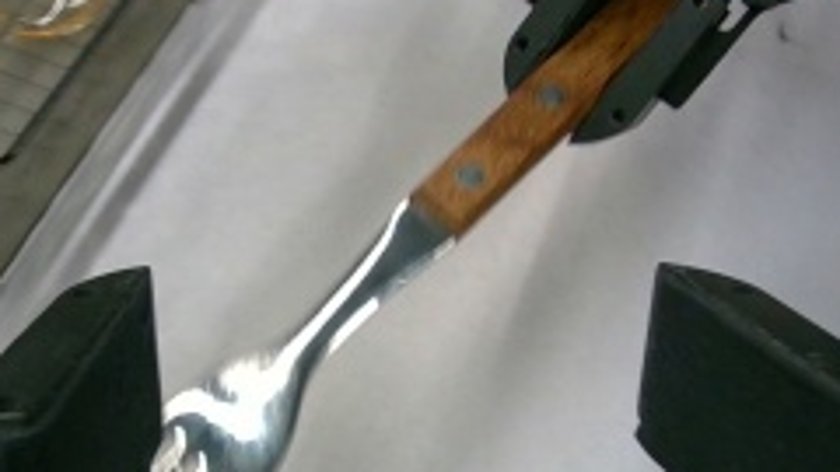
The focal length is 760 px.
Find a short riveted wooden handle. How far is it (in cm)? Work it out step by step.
Position in the image: (540, 113)
Opposite edges: (546, 59), (593, 106)
Apparent size = sqrt((593 - 546)^2 + (106 - 59)^2) = 66 px
Physical size: about 1.4 cm
Depth = focal length * physical size / apparent size = 760 * 1.4 / 66 = 16.1 cm
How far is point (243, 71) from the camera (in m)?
0.263
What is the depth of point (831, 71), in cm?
25.4
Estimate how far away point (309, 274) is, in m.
0.228
